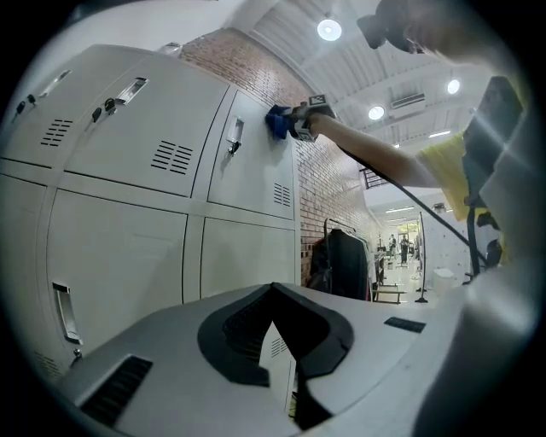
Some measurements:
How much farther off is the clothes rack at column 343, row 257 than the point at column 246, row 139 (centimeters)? 69.4 cm.
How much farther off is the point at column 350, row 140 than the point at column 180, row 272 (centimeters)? 11.4 cm.
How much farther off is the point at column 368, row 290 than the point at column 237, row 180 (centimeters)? 58.3 cm.
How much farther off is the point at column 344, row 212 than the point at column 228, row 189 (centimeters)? 180.8 cm.
